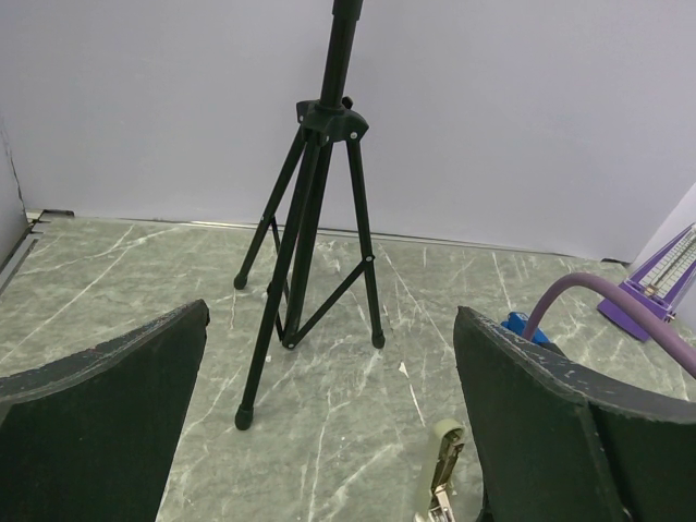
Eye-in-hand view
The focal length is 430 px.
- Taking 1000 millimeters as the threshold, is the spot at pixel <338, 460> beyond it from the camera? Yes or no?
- no
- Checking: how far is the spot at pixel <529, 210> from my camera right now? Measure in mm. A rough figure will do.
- 840 millimeters
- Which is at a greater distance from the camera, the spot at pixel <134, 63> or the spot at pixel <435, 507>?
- the spot at pixel <134, 63>
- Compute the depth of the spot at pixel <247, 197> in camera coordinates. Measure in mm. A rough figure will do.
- 724 millimeters
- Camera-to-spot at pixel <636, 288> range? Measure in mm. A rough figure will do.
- 726 millimeters
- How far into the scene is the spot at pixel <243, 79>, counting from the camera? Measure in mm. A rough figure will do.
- 606 millimeters
